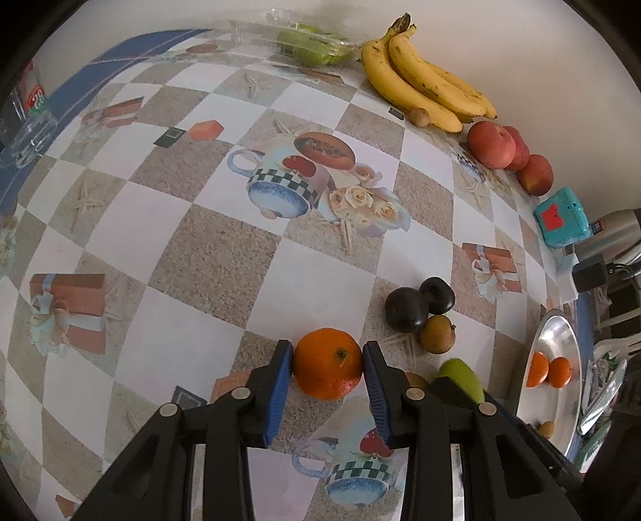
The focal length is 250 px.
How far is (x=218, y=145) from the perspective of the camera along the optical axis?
15.7 centimetres

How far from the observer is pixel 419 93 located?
220 millimetres

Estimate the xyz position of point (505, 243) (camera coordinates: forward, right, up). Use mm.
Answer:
(224, 207, 45)

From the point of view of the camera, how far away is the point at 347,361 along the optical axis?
0.111 metres

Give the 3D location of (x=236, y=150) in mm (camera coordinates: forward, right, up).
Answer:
(160, -67, 100)

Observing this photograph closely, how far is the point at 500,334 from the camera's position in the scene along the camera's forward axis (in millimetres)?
184

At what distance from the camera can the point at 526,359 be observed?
19.0cm

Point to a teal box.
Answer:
(561, 218)

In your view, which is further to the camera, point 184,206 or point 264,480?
point 184,206

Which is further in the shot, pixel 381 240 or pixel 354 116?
pixel 354 116

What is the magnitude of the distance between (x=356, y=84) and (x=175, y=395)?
36.8cm

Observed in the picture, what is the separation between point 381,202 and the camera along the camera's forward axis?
0.182 metres

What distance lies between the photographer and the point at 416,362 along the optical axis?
15.3 centimetres

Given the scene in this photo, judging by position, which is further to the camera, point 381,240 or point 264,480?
point 381,240

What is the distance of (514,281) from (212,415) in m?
0.287

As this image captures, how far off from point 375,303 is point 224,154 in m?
0.153

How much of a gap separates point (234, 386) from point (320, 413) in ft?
0.164

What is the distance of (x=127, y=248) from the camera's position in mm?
119

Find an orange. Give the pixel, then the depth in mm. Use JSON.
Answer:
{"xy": [327, 362], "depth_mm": 109}
